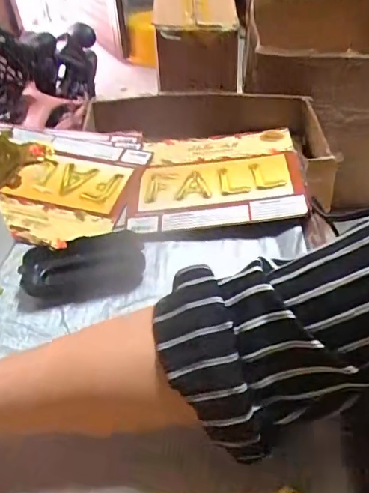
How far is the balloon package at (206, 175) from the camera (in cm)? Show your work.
Opposite edges: (129, 205), (304, 188)
Actual span ≈ 20.1 cm
Span in the image = √((304 − 129)² + (205 − 188)²) = 176 px
Focal length ≈ 460 px
Distance from the camera = focal length × actual span ÷ span in the image = 460 × 20.1 ÷ 176 = 52.5 cm
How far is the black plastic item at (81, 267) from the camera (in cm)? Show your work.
Opposite edges: (20, 282), (145, 256)
Actual span ≈ 12.2 cm
Span in the image = √((145 − 20)² + (282 − 256)²) = 128 px
Distance from the camera = focal length × actual span ÷ span in the image = 460 × 12.2 ÷ 128 = 43.8 cm
